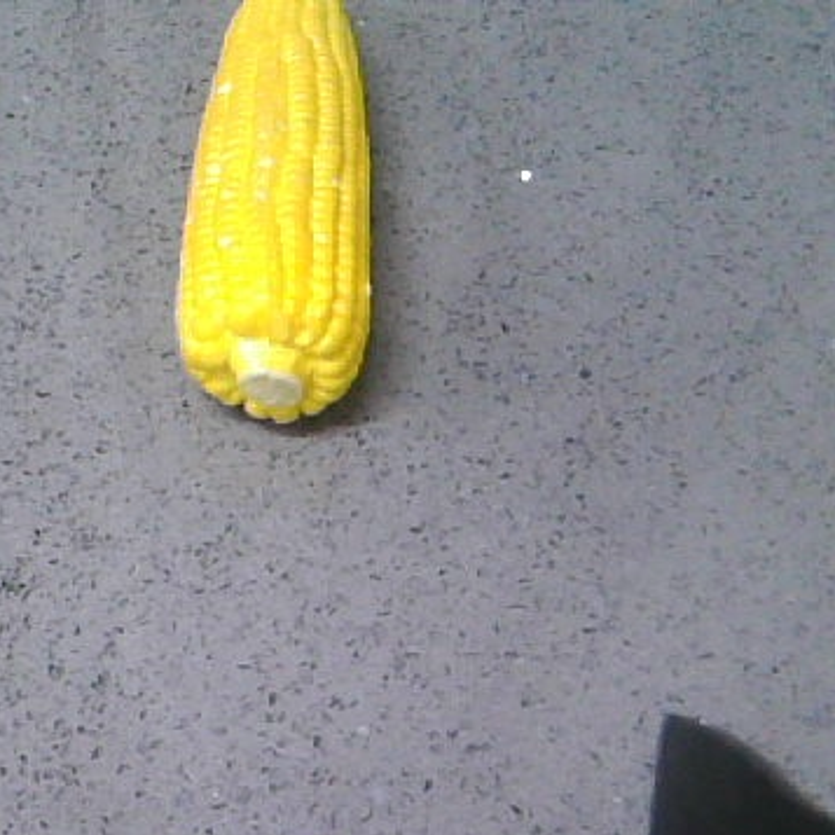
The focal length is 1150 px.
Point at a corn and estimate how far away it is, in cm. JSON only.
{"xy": [272, 291], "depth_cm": 28.3}
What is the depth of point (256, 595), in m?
0.289
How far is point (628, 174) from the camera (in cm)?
37.1
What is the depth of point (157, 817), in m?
0.259
